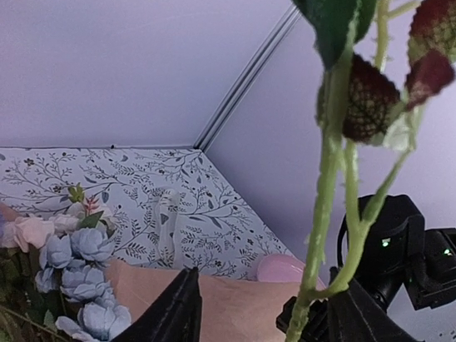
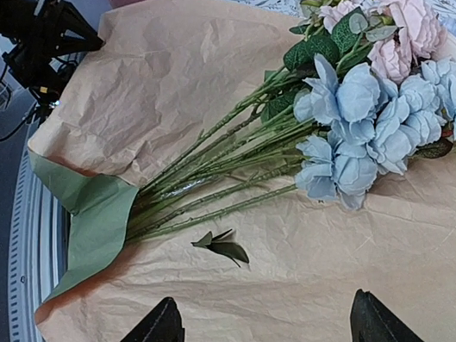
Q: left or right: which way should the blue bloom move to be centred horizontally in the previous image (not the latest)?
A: Right
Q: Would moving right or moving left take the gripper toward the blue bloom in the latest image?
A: Right
